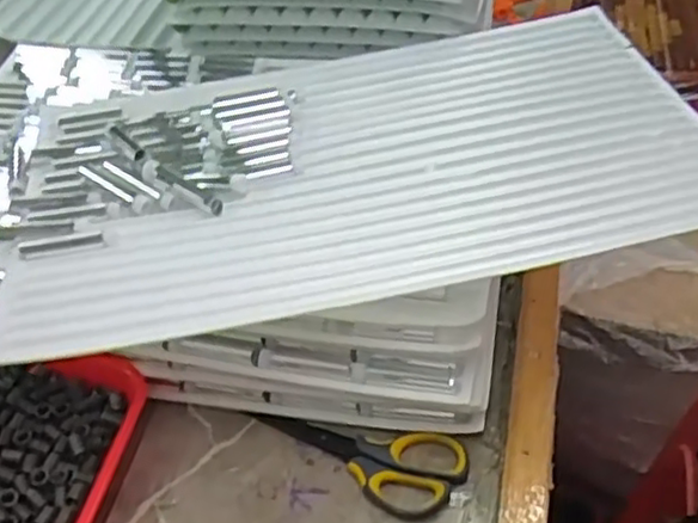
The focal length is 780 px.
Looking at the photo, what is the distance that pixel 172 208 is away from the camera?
557mm

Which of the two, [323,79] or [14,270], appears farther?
[323,79]

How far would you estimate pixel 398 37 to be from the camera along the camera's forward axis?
78.6cm

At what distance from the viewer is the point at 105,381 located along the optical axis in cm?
54.3

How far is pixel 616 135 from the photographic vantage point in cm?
57.3

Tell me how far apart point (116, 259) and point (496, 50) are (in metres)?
0.373

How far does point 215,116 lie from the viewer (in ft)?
2.018

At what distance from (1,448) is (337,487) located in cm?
22.3

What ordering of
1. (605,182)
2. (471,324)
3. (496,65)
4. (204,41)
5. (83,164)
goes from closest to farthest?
(471,324), (605,182), (83,164), (496,65), (204,41)

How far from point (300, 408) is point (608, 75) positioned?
14.21 inches

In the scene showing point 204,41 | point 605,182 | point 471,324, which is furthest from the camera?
point 204,41

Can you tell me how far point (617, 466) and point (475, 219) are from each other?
69.8 centimetres

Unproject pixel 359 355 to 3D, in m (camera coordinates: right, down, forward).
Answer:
(0.007, 0.062, 0.513)

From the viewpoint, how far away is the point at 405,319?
488mm

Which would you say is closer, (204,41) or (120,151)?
(120,151)

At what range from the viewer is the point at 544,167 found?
55.5cm

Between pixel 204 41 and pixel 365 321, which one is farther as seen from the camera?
pixel 204 41

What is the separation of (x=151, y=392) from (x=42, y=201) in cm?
15.9

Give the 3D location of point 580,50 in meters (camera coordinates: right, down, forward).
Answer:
(0.194, -0.176, 0.660)

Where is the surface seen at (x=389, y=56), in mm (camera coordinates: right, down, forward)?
(36, -185, 716)

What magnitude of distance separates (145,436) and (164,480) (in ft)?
0.133

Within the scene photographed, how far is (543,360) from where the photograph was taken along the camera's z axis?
0.546 metres

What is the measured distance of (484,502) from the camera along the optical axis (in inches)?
19.28
